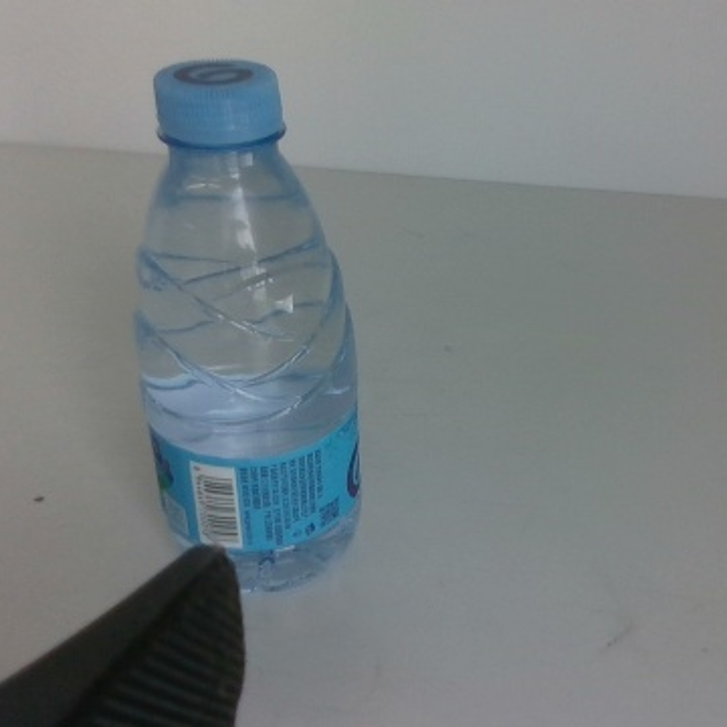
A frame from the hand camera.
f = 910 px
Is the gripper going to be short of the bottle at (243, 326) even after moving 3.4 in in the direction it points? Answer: yes
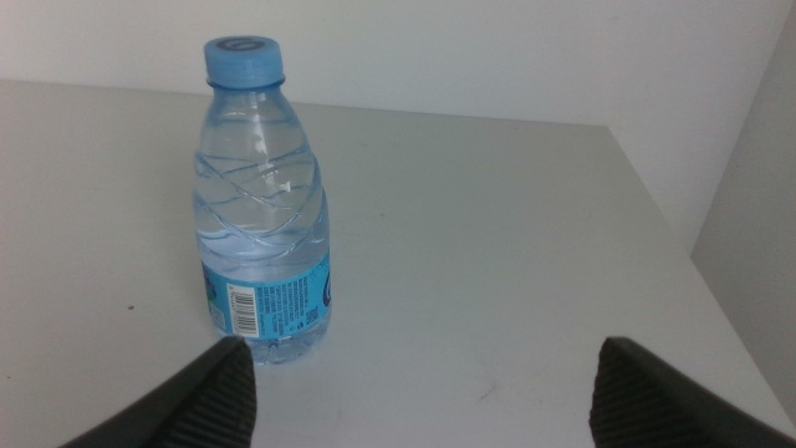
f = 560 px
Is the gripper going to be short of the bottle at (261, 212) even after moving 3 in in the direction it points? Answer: yes
